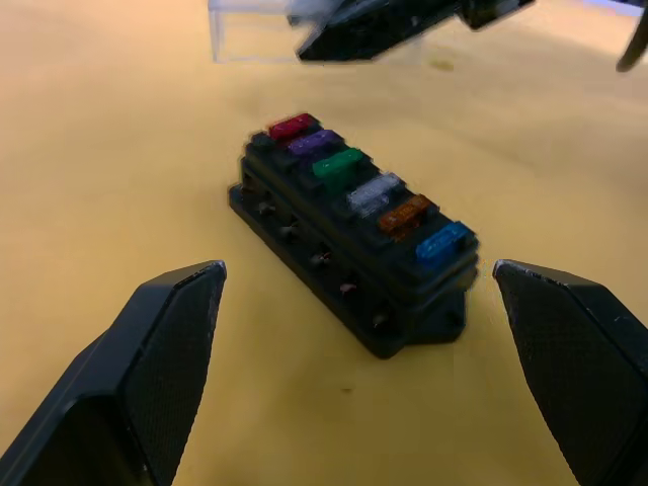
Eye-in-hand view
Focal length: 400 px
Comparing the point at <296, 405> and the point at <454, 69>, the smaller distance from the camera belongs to the point at <296, 405>.
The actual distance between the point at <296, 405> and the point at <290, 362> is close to 0.6in.
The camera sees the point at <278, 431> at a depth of 4.0in.
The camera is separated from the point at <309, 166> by 5.8in.
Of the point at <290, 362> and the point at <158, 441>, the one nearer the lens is the point at <158, 441>.
